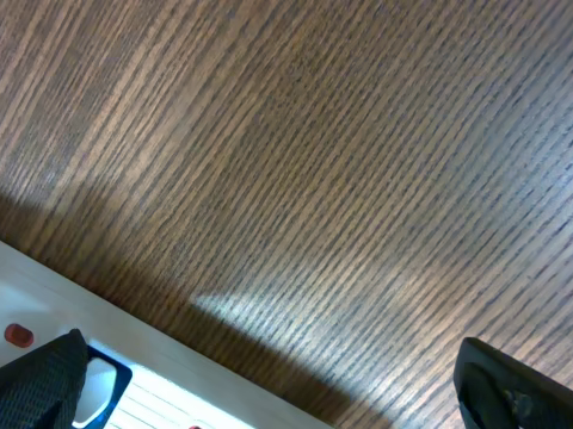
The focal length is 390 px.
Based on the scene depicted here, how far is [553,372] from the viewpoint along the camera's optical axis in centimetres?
11.0

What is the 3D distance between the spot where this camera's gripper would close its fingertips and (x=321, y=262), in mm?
29

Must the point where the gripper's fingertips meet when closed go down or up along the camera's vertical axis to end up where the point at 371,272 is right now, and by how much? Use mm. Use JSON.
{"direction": "up", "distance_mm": 19}

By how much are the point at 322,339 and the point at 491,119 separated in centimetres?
7.3

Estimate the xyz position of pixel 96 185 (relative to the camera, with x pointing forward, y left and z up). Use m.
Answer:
(0.108, 0.055, 0.008)

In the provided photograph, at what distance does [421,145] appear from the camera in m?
0.100

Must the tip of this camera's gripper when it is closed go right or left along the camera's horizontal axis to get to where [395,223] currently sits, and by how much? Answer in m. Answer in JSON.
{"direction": "right", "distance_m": 0.033}

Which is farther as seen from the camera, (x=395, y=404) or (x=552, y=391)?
(x=395, y=404)

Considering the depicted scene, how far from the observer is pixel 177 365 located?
0.106 metres

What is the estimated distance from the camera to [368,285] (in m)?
0.108

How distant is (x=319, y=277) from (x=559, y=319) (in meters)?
0.065

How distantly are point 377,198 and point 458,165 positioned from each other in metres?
0.022

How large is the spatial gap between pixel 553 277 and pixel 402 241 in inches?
1.58

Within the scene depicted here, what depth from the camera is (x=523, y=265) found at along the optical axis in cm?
10.4

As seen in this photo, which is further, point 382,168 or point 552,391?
point 382,168

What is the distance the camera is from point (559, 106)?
0.315 feet

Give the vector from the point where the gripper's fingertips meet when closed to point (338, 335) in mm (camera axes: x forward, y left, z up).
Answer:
(17, -19, 0)

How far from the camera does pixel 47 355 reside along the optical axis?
0.078 meters

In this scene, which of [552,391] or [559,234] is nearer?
[552,391]

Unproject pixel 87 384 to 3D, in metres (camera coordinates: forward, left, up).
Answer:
(0.097, 0.051, -0.044)

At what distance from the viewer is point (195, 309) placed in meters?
0.113

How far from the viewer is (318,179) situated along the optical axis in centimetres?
10.3

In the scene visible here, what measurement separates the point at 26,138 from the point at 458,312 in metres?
0.131

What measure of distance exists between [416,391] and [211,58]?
4.29 inches

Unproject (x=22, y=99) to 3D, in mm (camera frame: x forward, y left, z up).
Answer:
(105, 74, 32)
